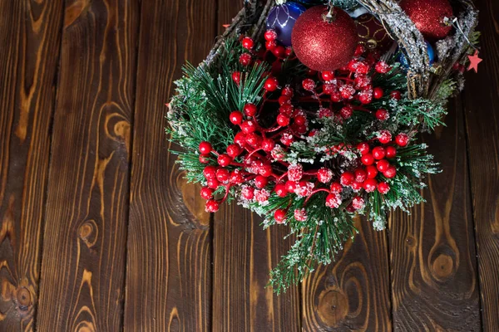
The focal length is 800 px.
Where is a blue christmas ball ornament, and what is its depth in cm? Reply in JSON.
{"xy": [428, 51], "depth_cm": 79.0}
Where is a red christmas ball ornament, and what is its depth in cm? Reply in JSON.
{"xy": [324, 38], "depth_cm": 74.8}
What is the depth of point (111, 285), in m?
0.955
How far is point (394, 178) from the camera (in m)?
0.759
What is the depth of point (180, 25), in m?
1.032
